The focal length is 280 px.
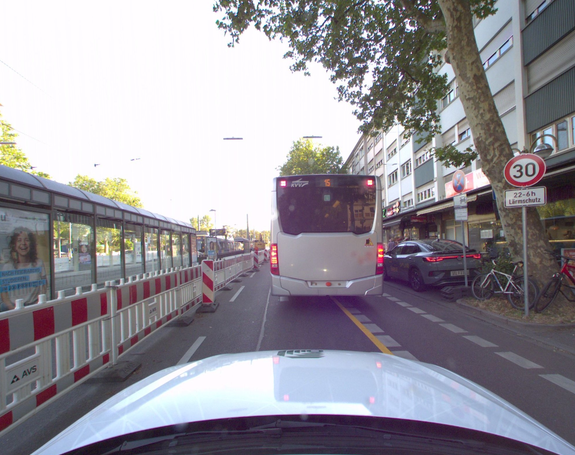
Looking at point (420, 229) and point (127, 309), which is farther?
point (420, 229)

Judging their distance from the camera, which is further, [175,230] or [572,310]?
[175,230]

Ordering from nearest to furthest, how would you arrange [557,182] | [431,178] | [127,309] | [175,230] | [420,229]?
[127,309], [557,182], [175,230], [431,178], [420,229]

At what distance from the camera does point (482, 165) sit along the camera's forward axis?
19.6ft

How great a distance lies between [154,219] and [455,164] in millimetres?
10124

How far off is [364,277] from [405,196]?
21.8m

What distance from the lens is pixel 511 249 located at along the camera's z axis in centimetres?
575

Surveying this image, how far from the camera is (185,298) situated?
5984mm

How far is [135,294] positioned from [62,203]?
3753mm

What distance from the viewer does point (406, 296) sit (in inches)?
311

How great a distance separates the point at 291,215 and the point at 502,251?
482cm

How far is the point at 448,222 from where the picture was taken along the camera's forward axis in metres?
18.5

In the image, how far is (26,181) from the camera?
18.2ft

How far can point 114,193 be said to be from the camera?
58045 millimetres

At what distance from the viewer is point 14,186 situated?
5.19 meters

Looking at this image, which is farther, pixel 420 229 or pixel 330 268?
pixel 420 229

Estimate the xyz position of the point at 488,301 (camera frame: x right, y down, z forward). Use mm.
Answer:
(4509, 1634, 6092)

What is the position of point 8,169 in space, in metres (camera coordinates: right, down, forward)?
(-5.07, -1.03, 5.37)

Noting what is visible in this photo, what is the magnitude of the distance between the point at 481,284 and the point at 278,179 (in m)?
5.30

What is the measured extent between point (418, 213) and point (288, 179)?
14059 millimetres

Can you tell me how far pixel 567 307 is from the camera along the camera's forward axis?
5.10 meters

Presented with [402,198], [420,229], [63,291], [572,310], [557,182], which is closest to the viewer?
[63,291]

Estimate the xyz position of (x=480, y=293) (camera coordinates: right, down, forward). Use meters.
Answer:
(4.65, 1.57, 6.56)
